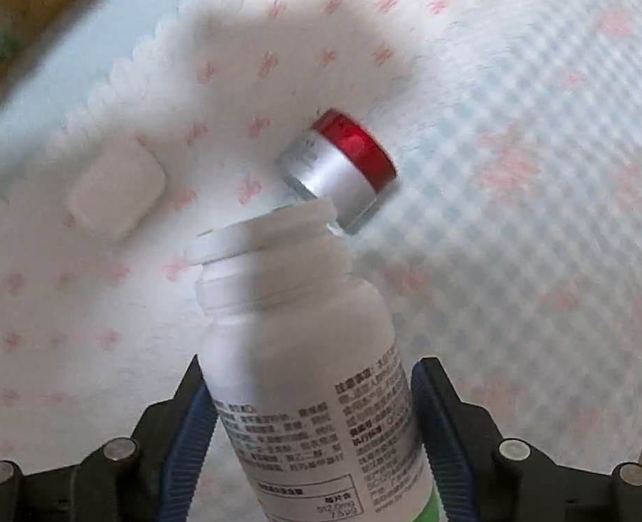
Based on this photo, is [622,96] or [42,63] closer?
[42,63]

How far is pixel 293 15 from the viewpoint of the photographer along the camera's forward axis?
25.1 centimetres

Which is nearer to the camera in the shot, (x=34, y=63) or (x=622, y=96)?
(x=34, y=63)

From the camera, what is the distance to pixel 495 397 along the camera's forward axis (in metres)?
0.259

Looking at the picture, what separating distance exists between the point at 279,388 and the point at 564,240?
0.258 meters

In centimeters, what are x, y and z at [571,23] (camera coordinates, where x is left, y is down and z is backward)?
(-21.1, -19.8, -27.0)

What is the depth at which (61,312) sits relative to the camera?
0.234 meters

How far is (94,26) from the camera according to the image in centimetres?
23.7

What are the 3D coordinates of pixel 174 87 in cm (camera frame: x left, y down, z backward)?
(9.4, -11.0, -24.4)

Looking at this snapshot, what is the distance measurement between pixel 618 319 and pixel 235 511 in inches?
12.33

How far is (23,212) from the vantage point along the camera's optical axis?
0.232m

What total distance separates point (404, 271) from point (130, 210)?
0.172 meters

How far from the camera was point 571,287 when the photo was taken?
0.871ft

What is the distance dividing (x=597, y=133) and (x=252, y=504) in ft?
1.203

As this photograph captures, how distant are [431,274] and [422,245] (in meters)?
0.018

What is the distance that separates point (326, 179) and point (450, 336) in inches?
4.97

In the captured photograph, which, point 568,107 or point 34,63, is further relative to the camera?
point 568,107

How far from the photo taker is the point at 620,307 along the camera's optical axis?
0.890 ft

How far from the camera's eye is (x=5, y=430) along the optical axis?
0.731 feet

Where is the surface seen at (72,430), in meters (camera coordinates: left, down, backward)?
(0.164, 0.113, -0.231)

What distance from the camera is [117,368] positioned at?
23.8cm
